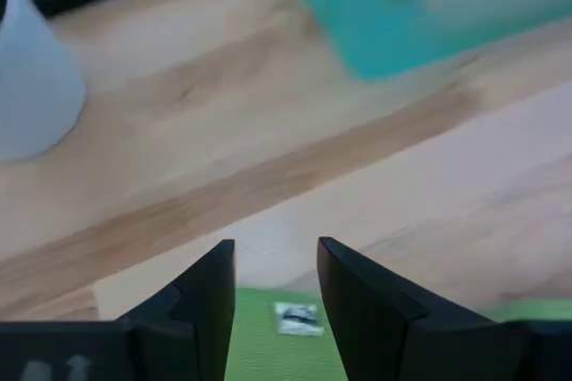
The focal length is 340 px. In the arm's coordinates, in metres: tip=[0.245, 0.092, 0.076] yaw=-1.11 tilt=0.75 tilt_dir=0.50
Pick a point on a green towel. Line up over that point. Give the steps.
Green towel: pixel (265, 325)
Spot straight below the gripper: (268, 287)
Offset right in the picture: about -0.002 m
Offset up in the picture: about -0.019 m
Picture right, in the arm's axes = (cos(yaw), sin(yaw)) = (cos(-1.11), sin(-1.11)) = (0.445, -0.896)
Picture up, in the arm's axes = (-sin(yaw), cos(yaw)) = (0.896, 0.445)
Move = offset right * picture right + offset up * picture up = -0.002 * (0.445, -0.896) + (-0.019) * (0.896, 0.445) = (-0.018, -0.007) m
Target = tip + move = (0.245, 0.092) + (-0.018, -0.007) = (0.227, 0.085) m
Distance to move = sqrt((-0.018)^2 + (-0.007)^2) = 0.019 m
Lined up already (within 0.02 m)? 0.019 < 0.02, so yes
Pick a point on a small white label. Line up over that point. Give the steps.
Small white label: pixel (295, 315)
Spot straight below the gripper: (268, 287)
Offset right in the picture: about 0.013 m
Offset up in the picture: about -0.014 m
Picture right, in the arm's axes = (cos(yaw), sin(yaw)) = (cos(-1.11), sin(-1.11)) = (0.445, -0.896)
Picture up, in the arm's axes = (-sin(yaw), cos(yaw)) = (0.896, 0.445)
Move = offset right * picture right + offset up * picture up = 0.013 * (0.445, -0.896) + (-0.014) * (0.896, 0.445) = (-0.007, -0.018) m
Target = tip + move = (0.245, 0.092) + (-0.007, -0.018) = (0.238, 0.074) m
Distance to move = sqrt((-0.007)^2 + (-0.018)^2) = 0.019 m
Lined up already (within 0.02 m)? 0.019 < 0.02, so yes
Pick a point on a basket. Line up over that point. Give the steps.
Basket: pixel (430, 38)
Spot straight below the gripper: (268, 287)
Offset right in the picture: about 0.113 m
Offset up in the picture: about 0.156 m
Picture right, in the arm's axes = (cos(yaw), sin(yaw)) = (cos(-1.11), sin(-1.11)) = (0.445, -0.896)
Picture up, in the arm's axes = (-sin(yaw), cos(yaw)) = (0.896, 0.445)
Move = offset right * picture right + offset up * picture up = 0.113 * (0.445, -0.896) + 0.156 * (0.896, 0.445) = (0.190, -0.032) m
Target = tip + move = (0.245, 0.092) + (0.190, -0.032) = (0.435, 0.060) m
Distance to move = sqrt(0.190^2 + (-0.032)^2) = 0.193 m
Lined up already (within 0.02 m)? 0.193 >= 0.02, so no
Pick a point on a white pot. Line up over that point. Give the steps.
White pot: pixel (1, 90)
Spot straight below the gripper: (268, 287)
Offset right in the picture: about -0.137 m
Offset up in the picture: about 0.095 m
Picture right, in the arm's axes = (cos(yaw), sin(yaw)) = (cos(-1.11), sin(-1.11)) = (0.445, -0.896)
Picture up, in the arm's axes = (-sin(yaw), cos(yaw)) = (0.896, 0.445)
Move = offset right * picture right + offset up * picture up = -0.137 * (0.445, -0.896) + 0.095 * (0.896, 0.445) = (0.024, 0.165) m
Target = tip + move = (0.245, 0.092) + (0.024, 0.165) = (0.269, 0.257) m
Distance to move = sqrt(0.024^2 + 0.165^2) = 0.167 m
Lined up already (within 0.02 m)? 0.167 >= 0.02, so no
